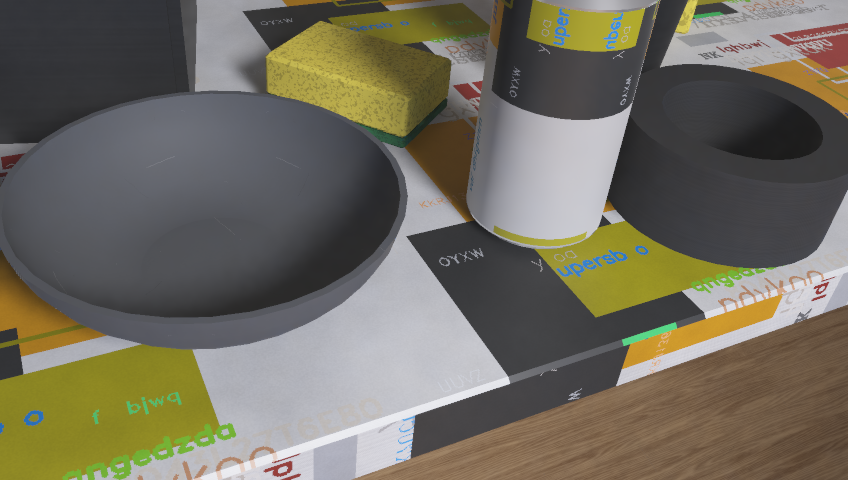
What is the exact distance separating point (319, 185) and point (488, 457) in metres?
0.750

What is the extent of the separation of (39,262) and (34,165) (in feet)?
0.153

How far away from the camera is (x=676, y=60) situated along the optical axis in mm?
557

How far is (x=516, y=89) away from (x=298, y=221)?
0.116 metres

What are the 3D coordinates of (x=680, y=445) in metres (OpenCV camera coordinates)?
(0.342, 0.274, 1.093)

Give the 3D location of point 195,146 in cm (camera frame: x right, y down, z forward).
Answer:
(-10.7, -4.4, 38.5)

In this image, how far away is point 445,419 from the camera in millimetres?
311

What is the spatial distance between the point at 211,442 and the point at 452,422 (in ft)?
0.296

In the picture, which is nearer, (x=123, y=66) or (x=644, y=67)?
(x=123, y=66)

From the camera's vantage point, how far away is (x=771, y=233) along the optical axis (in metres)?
0.370

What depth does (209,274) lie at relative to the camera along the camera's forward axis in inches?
13.47

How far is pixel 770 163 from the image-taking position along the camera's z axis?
365 millimetres

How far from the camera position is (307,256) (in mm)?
356

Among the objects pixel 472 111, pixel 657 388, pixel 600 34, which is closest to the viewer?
pixel 600 34

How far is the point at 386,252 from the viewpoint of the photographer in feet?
1.008

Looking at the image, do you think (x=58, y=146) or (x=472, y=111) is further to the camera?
(x=472, y=111)

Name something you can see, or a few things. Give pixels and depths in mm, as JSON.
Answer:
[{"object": "sponge", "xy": [362, 80], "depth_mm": 431}]

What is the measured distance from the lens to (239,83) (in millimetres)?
481
